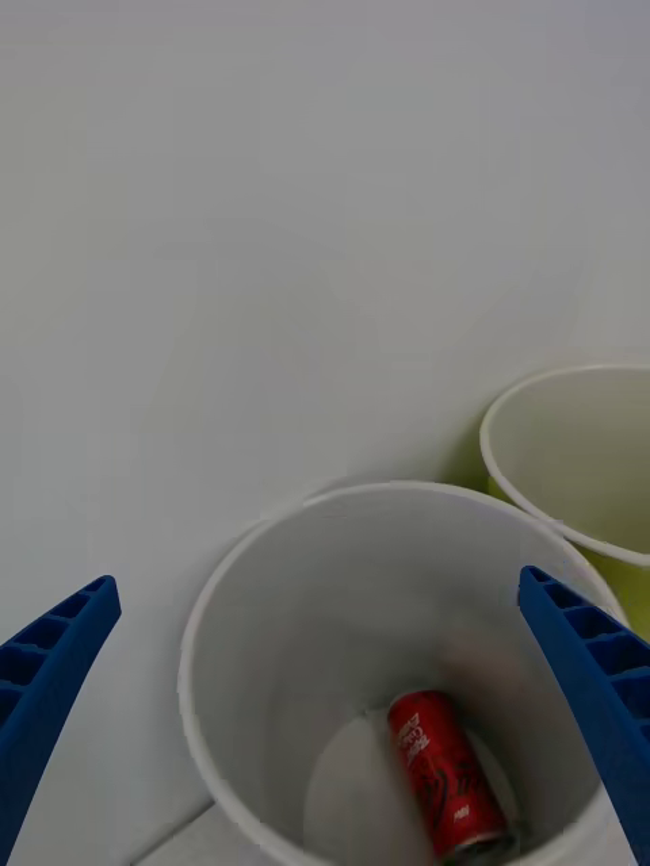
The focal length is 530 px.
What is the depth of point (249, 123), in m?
0.228
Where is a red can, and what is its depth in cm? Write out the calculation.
Position in the image: (443, 774)
Endpoints: (411, 792), (480, 762)
Size in pixels = sqrt((480 - 411)**2 + (792 - 762)**2) = 75 px
Real size ~ 4.9 cm
Distance = focal length * real size / size in pixels = 530 * 4.9 / 75 = 34.6 cm
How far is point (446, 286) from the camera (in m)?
0.328
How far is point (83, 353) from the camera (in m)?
0.225
